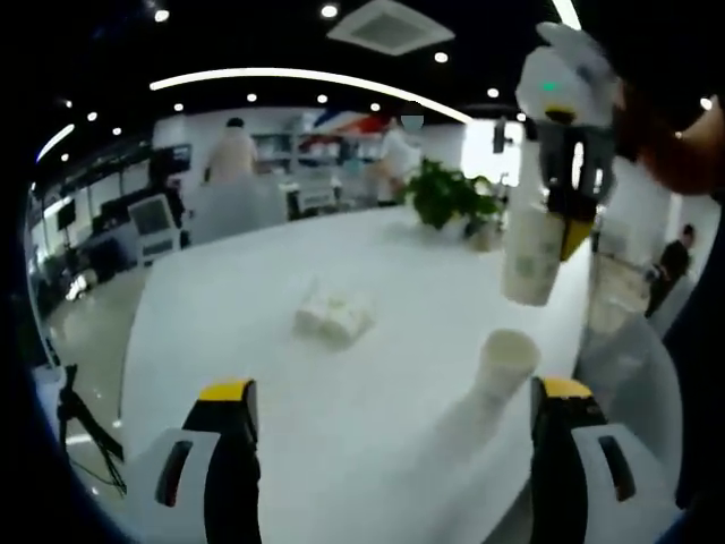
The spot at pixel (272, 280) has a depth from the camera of 568 mm.
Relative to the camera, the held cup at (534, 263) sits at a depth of 189 mm.
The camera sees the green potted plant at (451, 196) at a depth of 755 mm.
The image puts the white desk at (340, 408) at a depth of 274 mm.
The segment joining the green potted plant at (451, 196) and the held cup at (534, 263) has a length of 628 mm.
